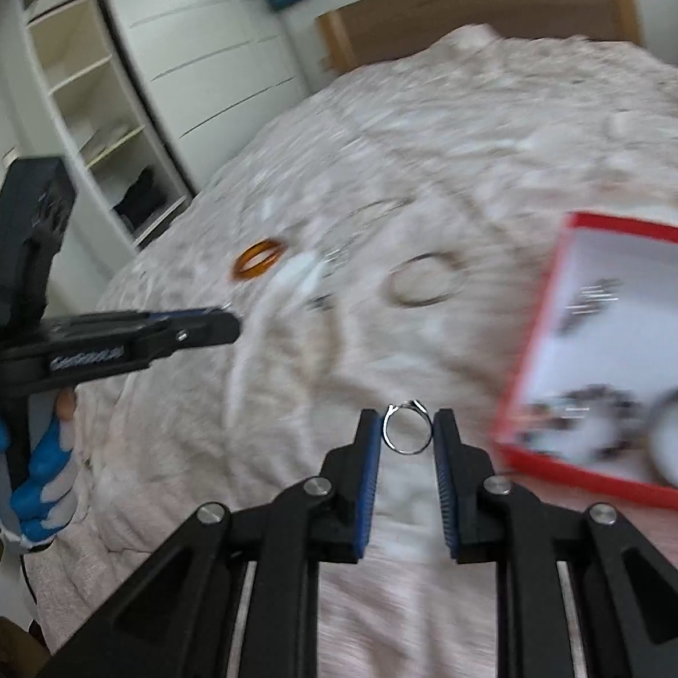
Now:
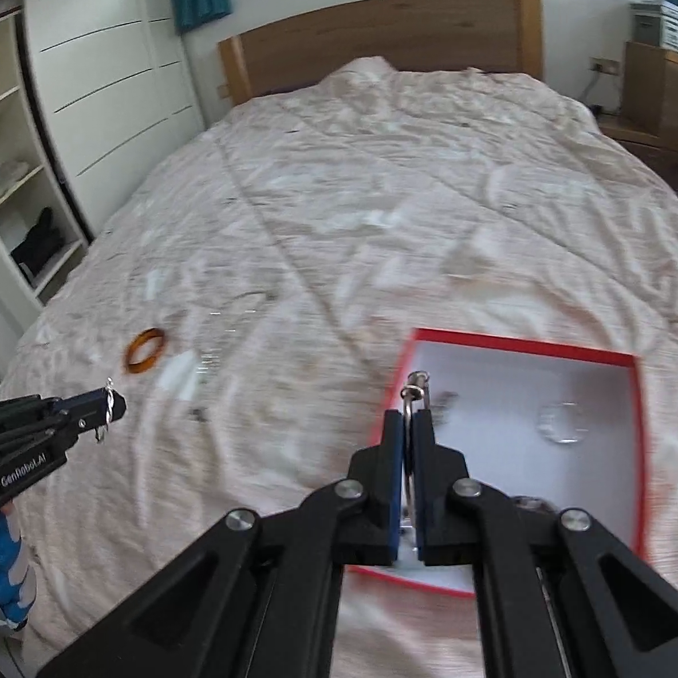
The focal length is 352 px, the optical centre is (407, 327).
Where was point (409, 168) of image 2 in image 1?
[532, 110]
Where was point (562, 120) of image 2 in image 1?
[669, 83]
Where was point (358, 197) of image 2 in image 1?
[486, 130]
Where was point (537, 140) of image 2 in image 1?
[650, 97]
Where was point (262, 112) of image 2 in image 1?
[371, 77]
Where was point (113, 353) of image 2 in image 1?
[221, 265]
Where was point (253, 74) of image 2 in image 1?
[357, 46]
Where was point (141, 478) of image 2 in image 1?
[236, 373]
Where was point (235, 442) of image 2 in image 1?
[363, 326]
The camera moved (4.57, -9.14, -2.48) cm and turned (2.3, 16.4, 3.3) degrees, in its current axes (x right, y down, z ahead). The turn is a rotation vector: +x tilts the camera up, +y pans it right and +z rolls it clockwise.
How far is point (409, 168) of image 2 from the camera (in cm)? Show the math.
In image 1: (532, 110)
Lens distortion: too large to triangulate
Depth ~ 63.8 cm
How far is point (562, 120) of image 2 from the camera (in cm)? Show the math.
In image 1: (669, 83)
Lens distortion: too large to triangulate
Depth ~ 83.4 cm
